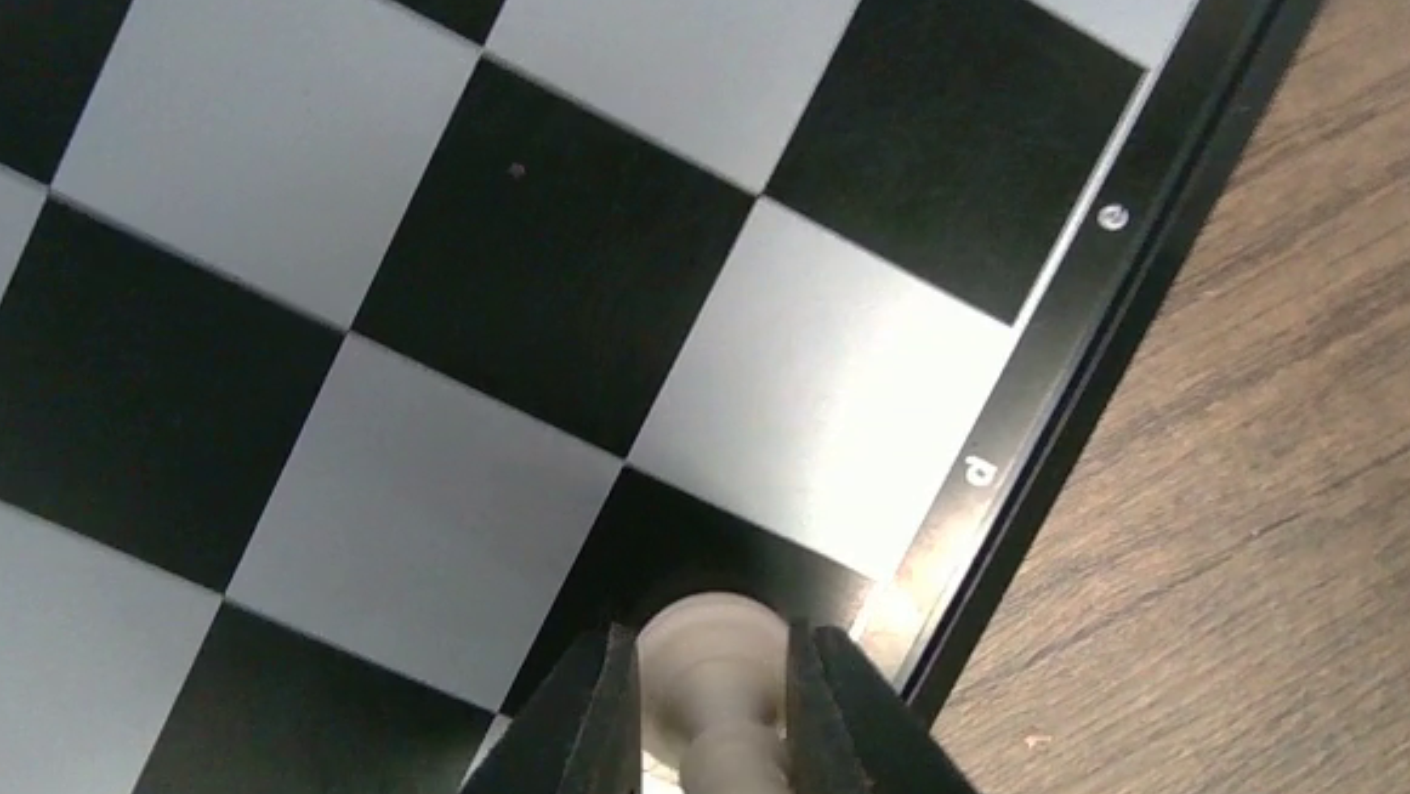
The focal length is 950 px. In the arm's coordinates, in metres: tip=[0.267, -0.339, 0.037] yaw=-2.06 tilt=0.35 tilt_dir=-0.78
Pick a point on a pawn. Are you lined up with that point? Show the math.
Pawn: at (712, 651)
Spot straight below the gripper: (714, 685)
Gap right in the picture ≈ 0.000 m
Gap up in the picture ≈ 0.002 m
Picture right, in the arm's axes = (cos(yaw), sin(yaw)) = (cos(-2.06), sin(-2.06)) = (-0.470, -0.883)
Picture up, in the arm's axes = (-sin(yaw), cos(yaw)) = (0.883, -0.470)
Move = gap right × picture right + gap up × picture up = 0.000 × (-0.470, -0.883) + 0.002 × (0.883, -0.470) = (0.002, -0.001) m
Goal = tip + move = (0.267, -0.339) + (0.002, -0.001) = (0.269, -0.340) m
Distance to move = √(0.002² + (-0.001)²) = 0.002 m
Lined up (within 0.02 m)? 0.002 < 0.02, so yes
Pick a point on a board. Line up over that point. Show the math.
Board: at (522, 195)
Spot straight below the gripper: (714, 685)
Gap right in the picture ≈ -0.018 m
Gap up in the picture ≈ 0.049 m
Picture right, in the arm's axes = (cos(yaw), sin(yaw)) = (cos(-2.06), sin(-2.06)) = (-0.470, -0.883)
Picture up, in the arm's axes = (-sin(yaw), cos(yaw)) = (0.883, -0.470)
Move = gap right × picture right + gap up × picture up = -0.018 × (-0.470, -0.883) + 0.049 × (0.883, -0.470) = (0.052, -0.007) m
Goal = tip + move = (0.267, -0.339) + (0.052, -0.007) = (0.319, -0.346) m
Distance to move = √(0.052² + (-0.007)²) = 0.052 m
Lined up before moving (within 0.02 m)? 0.052 ≥ 0.02, so no
